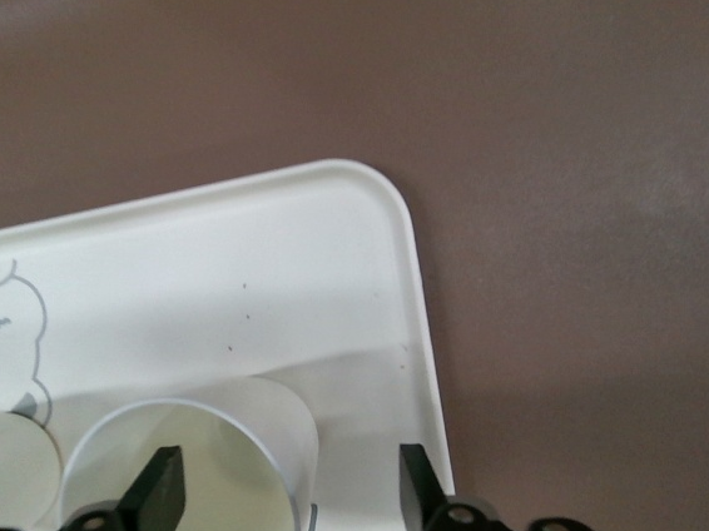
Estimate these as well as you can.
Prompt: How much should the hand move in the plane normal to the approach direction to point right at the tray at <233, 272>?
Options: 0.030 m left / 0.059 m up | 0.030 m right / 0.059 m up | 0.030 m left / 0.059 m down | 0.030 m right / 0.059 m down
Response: 0.030 m left / 0.059 m up

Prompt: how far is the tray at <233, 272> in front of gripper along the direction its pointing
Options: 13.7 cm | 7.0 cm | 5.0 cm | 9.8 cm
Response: 7.0 cm

